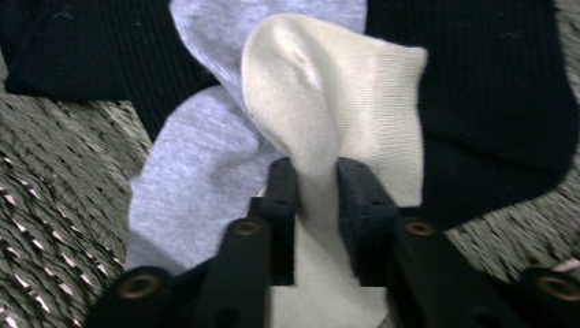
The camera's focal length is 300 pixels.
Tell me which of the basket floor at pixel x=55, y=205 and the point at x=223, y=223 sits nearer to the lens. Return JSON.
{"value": "point at x=223, y=223"}
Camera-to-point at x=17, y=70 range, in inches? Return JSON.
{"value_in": 5.1}
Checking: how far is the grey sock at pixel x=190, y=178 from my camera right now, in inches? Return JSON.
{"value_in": 4.4}
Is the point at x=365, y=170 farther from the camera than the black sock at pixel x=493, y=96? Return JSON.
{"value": false}
